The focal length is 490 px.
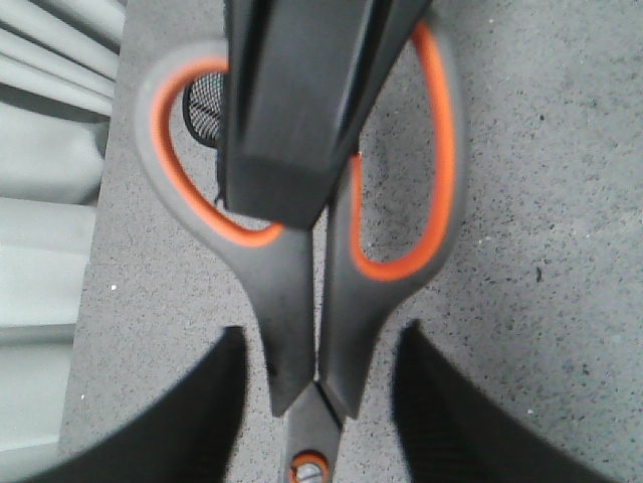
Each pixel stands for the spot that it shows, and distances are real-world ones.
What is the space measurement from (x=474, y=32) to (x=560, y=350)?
229 mm

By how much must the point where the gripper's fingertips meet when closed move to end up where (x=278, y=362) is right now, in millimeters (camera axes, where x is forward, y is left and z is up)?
(-3, 10, 1)

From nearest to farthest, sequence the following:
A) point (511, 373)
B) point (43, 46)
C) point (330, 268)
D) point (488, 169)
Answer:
1. point (330, 268)
2. point (511, 373)
3. point (488, 169)
4. point (43, 46)

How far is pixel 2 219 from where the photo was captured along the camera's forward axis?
0.454 meters

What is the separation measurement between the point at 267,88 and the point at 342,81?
0.047 ft

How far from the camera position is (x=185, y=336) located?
1.447 feet

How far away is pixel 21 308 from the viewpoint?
468 mm

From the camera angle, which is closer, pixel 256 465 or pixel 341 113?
pixel 341 113

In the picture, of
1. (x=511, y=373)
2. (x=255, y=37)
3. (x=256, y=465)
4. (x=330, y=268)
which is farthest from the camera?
(x=256, y=465)

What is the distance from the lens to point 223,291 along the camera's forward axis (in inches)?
16.98

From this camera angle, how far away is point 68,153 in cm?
55.4

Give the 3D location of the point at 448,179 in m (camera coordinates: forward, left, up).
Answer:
(0.109, -0.028, 0.009)

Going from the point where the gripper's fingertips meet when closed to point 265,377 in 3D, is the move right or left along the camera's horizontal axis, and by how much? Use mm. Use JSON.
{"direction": "left", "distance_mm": 44}

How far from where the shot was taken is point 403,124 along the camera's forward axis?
38.1cm

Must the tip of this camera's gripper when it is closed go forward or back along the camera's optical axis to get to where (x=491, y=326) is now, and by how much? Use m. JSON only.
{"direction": "forward", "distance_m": 0.199}

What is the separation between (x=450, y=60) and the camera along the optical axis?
102mm

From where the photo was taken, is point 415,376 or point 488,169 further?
point 488,169

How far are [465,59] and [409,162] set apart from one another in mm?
85

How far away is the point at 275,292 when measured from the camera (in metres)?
0.109

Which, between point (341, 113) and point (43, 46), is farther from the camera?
point (43, 46)

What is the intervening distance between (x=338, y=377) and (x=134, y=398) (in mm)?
401

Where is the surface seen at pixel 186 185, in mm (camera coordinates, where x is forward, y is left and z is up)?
(105, 29, 8)

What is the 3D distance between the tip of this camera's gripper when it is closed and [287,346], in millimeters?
10

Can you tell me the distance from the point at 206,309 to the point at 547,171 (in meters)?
0.293

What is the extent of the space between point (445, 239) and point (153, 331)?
0.408m

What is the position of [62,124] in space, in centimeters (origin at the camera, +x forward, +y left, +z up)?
(54.9, 28.5, 10.7)

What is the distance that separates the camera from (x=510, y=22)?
1.166ft
